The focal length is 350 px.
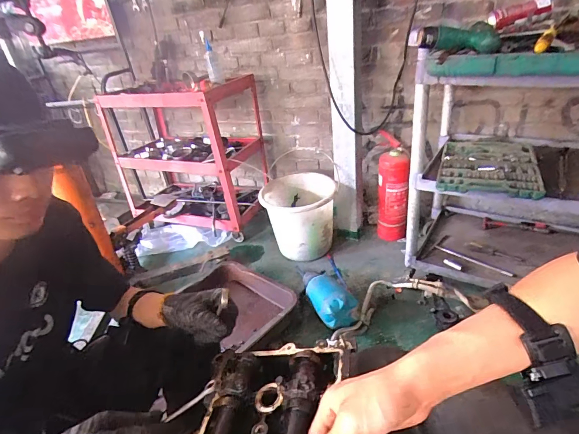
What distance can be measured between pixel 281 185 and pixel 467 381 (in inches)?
55.80

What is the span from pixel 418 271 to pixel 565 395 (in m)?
1.055

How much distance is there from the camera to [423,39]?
2.883 ft

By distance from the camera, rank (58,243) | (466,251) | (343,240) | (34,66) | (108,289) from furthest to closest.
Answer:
(34,66), (343,240), (466,251), (108,289), (58,243)

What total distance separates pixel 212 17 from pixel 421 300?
166.7 cm

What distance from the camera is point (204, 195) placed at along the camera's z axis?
213.5 cm

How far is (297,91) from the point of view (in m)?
1.739

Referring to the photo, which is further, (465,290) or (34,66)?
(34,66)

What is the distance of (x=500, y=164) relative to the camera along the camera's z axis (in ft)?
3.717

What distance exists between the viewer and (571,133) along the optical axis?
1.346 m

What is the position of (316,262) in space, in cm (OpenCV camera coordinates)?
(12.4, 21.0, 158.4)

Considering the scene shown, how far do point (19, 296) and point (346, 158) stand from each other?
1223 mm

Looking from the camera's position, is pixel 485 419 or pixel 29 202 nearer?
pixel 485 419

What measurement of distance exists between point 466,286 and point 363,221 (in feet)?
2.226

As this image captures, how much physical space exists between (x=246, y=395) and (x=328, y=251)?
1171mm

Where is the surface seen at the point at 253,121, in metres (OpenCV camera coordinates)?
(-0.203, -0.535, 1.925)

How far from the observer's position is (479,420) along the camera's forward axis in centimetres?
39.1

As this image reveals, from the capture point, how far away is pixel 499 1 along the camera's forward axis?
49.94 inches

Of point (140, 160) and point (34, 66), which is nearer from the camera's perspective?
point (140, 160)

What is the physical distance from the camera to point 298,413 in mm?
408

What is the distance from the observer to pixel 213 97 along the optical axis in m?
1.464

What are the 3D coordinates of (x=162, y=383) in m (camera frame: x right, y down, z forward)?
(-0.277, 0.365, 0.757)

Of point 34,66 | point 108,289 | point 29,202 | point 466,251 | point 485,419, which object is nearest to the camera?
point 485,419
